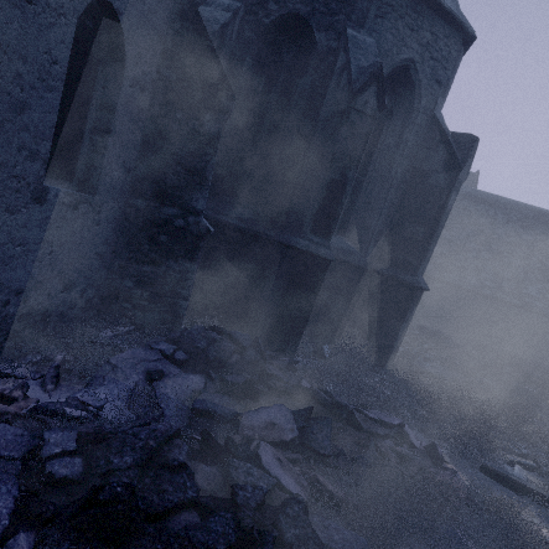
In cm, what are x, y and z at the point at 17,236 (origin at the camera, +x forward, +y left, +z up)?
(388, 260, 38)

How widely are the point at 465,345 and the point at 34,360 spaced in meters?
18.1

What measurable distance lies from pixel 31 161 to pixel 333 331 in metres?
6.78

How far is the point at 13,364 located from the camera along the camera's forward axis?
14.0 feet

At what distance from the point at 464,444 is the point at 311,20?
7887 millimetres

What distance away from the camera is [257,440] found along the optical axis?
12.4 ft

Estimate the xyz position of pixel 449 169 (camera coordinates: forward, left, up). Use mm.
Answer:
(8752, -3614, 2159)

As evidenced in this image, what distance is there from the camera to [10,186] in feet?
11.9

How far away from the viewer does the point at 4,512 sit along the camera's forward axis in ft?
6.84

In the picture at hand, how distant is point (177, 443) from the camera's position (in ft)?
9.18

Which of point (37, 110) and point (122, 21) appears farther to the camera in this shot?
point (122, 21)

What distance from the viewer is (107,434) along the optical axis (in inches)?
111

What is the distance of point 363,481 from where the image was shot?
13.1ft

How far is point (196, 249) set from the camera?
6085mm

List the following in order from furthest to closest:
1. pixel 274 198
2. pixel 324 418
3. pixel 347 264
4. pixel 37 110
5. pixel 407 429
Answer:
pixel 347 264
pixel 274 198
pixel 407 429
pixel 324 418
pixel 37 110

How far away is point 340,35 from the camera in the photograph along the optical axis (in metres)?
7.84

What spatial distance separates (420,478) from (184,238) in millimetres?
4457

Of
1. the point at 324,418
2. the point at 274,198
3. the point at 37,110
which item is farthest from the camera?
the point at 274,198

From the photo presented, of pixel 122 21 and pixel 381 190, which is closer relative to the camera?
pixel 122 21

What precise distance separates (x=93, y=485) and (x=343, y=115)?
6213mm

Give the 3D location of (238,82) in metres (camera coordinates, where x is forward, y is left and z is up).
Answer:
(8.03, 0.73, 3.72)

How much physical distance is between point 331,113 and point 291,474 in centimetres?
600
